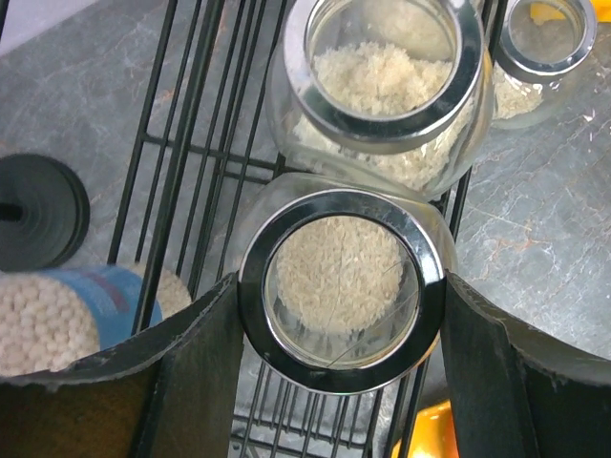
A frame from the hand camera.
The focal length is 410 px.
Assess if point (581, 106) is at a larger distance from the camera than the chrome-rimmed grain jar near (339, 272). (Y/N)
Y.
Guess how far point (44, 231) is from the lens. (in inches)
Roughly 16.0 inches.
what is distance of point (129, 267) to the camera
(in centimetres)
Roughly 22.3 centimetres.
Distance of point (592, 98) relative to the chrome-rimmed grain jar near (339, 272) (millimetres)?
Roughly 359 millimetres.
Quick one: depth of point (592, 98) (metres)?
Roughly 0.351 metres.
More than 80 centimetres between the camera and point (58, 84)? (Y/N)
N.
